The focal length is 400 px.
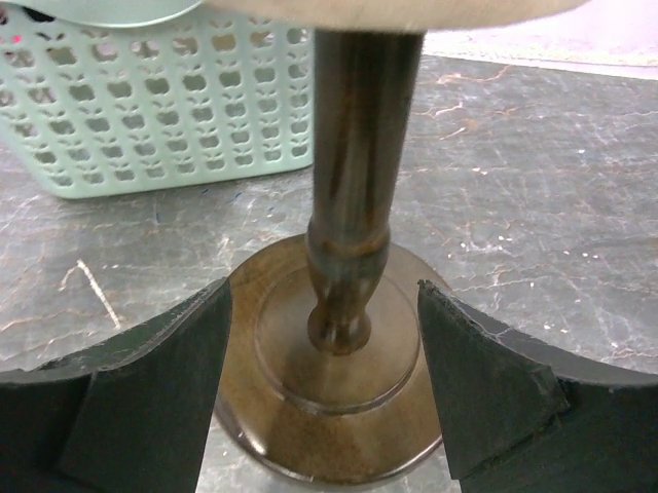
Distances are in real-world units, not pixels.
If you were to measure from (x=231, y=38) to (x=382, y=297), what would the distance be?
6.91 inches

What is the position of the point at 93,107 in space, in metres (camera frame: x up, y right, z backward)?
(0.087, -0.146, -0.247)

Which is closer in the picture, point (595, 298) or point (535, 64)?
point (595, 298)

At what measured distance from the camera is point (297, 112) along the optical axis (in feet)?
0.938

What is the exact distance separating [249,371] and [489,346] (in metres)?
0.152

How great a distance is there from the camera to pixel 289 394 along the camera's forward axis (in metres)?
0.200

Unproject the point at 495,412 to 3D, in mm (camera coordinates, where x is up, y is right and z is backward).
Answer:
(-34, 34, -82)

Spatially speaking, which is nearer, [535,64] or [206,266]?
[206,266]

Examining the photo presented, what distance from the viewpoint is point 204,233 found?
298 mm

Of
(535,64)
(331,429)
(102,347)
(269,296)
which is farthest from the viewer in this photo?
(535,64)

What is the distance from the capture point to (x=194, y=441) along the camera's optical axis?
0.108m

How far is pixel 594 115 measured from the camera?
16.14 inches

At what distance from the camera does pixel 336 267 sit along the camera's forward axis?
6.09 inches

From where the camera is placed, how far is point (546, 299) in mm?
268

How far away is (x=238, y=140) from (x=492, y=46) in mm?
357

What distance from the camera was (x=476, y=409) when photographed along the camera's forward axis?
92mm

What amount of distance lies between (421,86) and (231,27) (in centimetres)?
26.6

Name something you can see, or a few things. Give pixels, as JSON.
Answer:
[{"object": "dark wooden stand", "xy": [348, 155]}]
